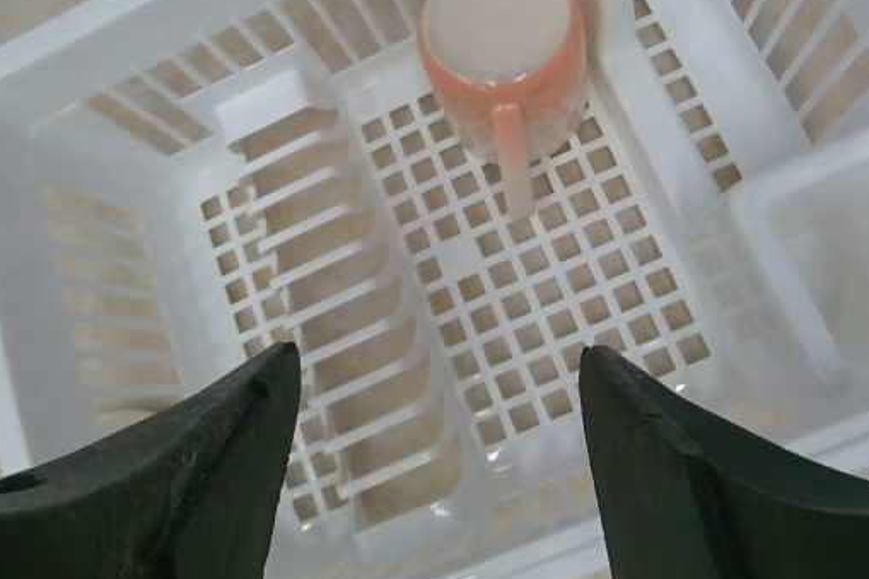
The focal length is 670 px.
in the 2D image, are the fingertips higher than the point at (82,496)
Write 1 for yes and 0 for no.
1
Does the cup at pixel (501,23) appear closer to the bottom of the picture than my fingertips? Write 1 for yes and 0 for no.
0
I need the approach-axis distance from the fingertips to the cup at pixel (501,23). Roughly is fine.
22 cm
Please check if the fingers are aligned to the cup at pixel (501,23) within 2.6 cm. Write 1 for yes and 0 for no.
0
